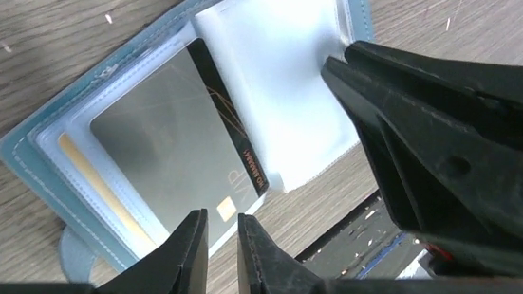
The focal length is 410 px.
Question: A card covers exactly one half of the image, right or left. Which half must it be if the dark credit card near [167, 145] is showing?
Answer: right

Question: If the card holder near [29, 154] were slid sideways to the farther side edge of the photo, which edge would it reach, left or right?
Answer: right

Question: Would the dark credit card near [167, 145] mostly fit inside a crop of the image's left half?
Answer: yes

